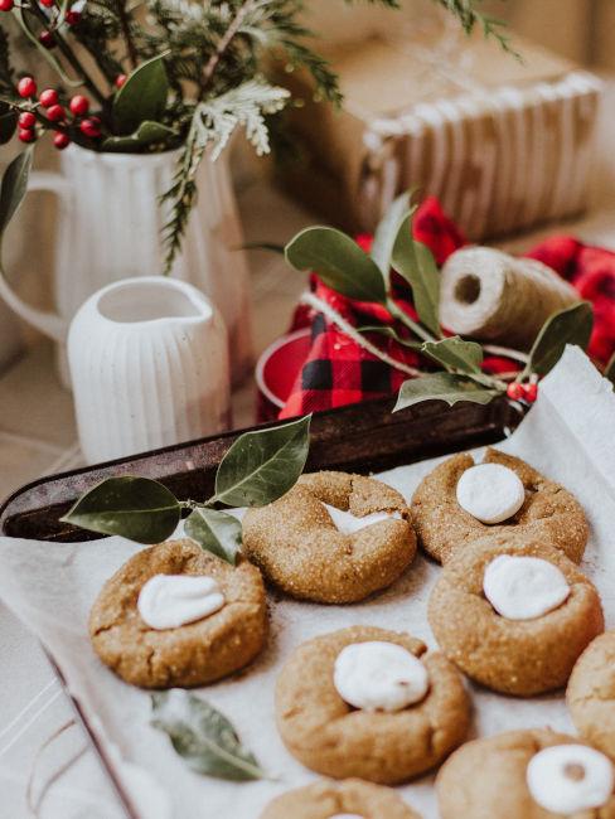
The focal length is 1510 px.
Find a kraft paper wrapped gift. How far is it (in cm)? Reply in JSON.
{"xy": [448, 134], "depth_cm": 92.9}
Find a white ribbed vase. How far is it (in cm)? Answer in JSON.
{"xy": [148, 368], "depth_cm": 70.9}
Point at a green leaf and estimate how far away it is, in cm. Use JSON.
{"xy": [419, 275], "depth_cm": 75.6}
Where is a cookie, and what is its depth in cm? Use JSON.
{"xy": [367, 730], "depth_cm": 58.0}
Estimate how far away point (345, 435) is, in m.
0.709
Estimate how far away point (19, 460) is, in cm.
80.7
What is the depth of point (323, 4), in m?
1.005
